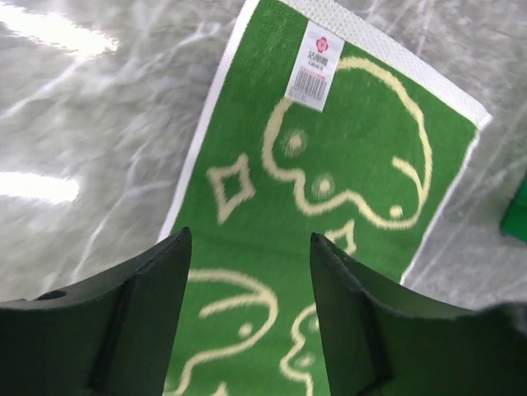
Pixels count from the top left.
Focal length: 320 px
Measure longest side of the small white tag. Measure in m. Reply in plain English.
0.049 m.

Which of the green towel and the small white tag is the camera farther from? Reply in plain English.
The green towel.

